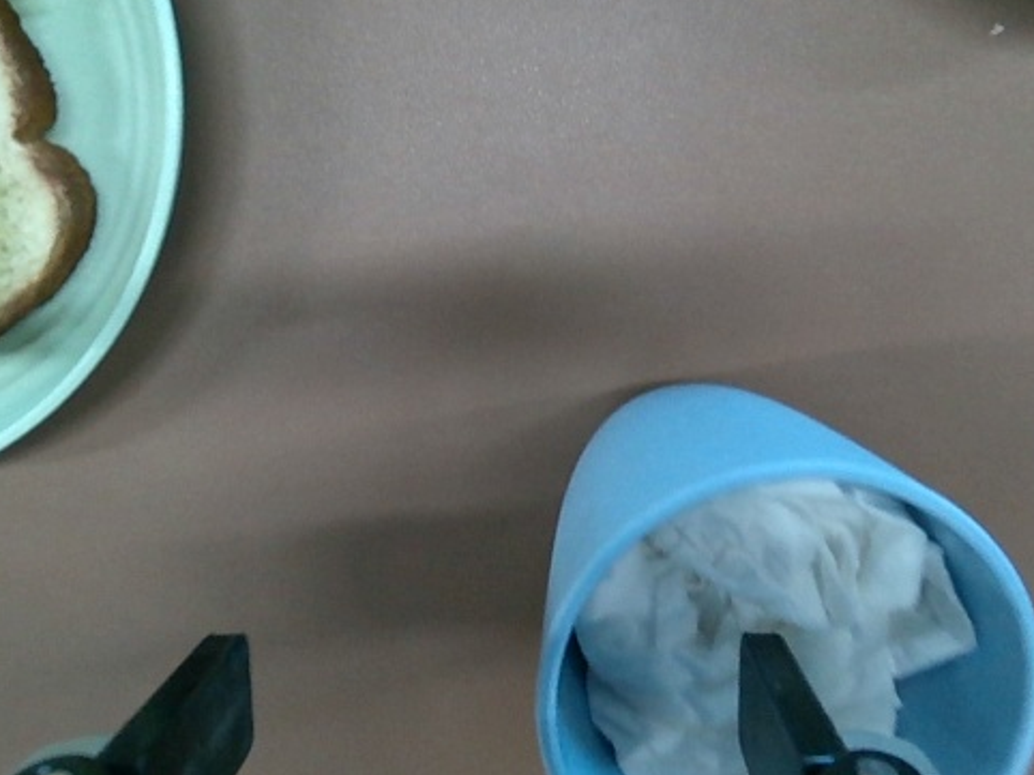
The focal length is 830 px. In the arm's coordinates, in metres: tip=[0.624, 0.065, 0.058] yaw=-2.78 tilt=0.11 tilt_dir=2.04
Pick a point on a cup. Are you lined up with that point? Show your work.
Cup: pixel (678, 447)
Going straight down, the gripper lands at: (509, 516)
Error right in the picture ≈ 0.036 m
Error up in the picture ≈ 0.040 m
Picture right, in the arm's axes = (cos(yaw), sin(yaw)) = (cos(-2.78), sin(-2.78)) = (-0.935, -0.354)
Picture up, in the arm's axes = (-sin(yaw), cos(yaw)) = (0.354, -0.935)
Move = error right × picture right + error up × picture up = 0.036 × (-0.935, -0.354) + 0.040 × (0.354, -0.935) = (-0.020, -0.050) m
Goal = tip + move = (0.624, 0.065) + (-0.020, -0.050) = (0.604, 0.015) m
Length of the move = √((-0.020)² + (-0.050)²) = 0.054 m
Lined up (within 0.02 m)? 0.054 ≥ 0.02, so no
